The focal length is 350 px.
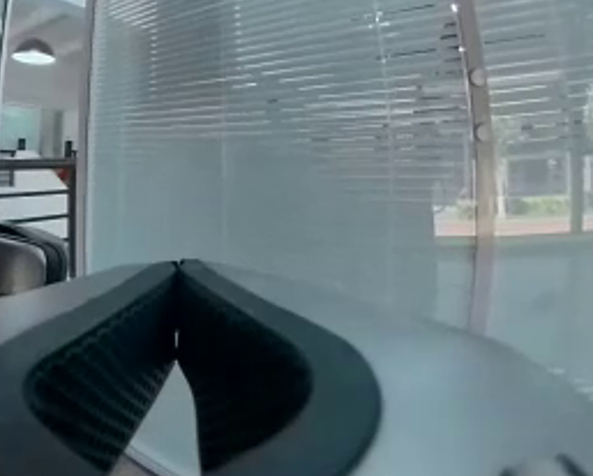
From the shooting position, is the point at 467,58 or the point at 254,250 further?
the point at 254,250

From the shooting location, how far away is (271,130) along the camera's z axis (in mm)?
796

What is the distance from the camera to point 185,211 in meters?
0.92

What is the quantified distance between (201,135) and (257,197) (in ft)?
0.73

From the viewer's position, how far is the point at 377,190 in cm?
74.6

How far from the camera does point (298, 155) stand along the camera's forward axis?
2.576 feet

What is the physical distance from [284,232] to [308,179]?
5.23 inches

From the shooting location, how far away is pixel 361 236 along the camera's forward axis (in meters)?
0.78

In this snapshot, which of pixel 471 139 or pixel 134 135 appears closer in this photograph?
pixel 471 139

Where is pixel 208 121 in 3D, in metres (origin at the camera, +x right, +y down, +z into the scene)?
(-0.218, -0.290, 0.847)

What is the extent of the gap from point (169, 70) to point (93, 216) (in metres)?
0.57

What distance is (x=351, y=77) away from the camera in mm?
706

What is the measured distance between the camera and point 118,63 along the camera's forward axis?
0.91 metres

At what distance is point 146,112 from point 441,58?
78.3 centimetres

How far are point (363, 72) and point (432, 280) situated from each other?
43.6 cm

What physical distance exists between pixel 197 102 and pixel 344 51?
40.5 centimetres

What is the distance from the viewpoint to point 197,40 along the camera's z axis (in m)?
0.81

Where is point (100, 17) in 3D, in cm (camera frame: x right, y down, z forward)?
(-65.8, -72.8, 89.8)

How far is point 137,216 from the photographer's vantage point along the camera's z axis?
99.1 centimetres

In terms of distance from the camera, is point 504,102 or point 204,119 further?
point 204,119

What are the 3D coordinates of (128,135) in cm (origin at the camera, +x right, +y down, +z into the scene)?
(-50.5, -28.9, 95.1)
